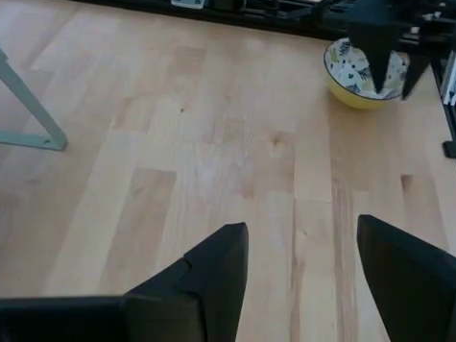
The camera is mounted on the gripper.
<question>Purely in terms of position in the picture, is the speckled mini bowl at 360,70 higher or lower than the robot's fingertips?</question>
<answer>In the picture, the speckled mini bowl at 360,70 appears higher than the robot's fingertips.</answer>
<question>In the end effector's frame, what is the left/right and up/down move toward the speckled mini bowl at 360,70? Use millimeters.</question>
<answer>Shift 117 millimeters to the right and 41 millimeters up.</answer>
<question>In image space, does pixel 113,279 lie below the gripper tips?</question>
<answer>Yes.</answer>
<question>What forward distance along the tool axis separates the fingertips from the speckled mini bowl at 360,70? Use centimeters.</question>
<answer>37.4 centimeters forward.</answer>
